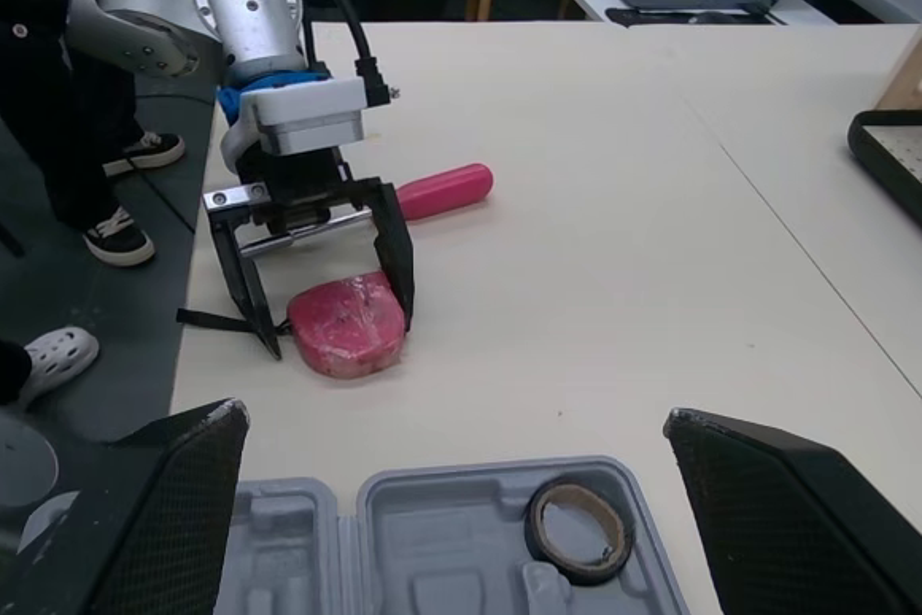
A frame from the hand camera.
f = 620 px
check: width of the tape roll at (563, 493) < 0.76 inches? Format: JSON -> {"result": false}
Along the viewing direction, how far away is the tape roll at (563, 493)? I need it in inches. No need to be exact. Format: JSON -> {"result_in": 10}
